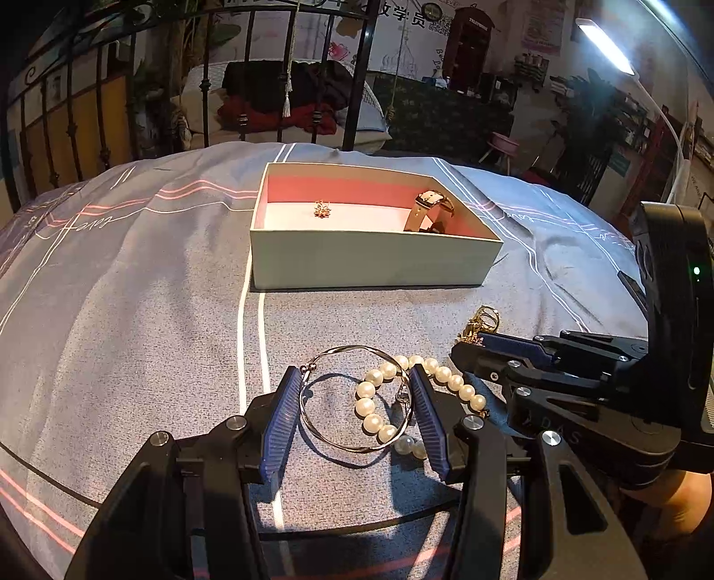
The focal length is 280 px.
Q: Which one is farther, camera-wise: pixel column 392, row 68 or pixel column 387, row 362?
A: Pixel column 392, row 68 is further away.
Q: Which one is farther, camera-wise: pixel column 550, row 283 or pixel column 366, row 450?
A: Pixel column 550, row 283 is further away.
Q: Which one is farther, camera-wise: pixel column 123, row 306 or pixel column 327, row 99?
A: Pixel column 327, row 99 is further away.
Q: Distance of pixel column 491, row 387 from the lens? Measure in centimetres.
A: It's roughly 15.6 centimeters from the lens.
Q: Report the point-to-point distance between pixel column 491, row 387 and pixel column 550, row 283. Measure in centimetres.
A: Roughly 20.7 centimeters.
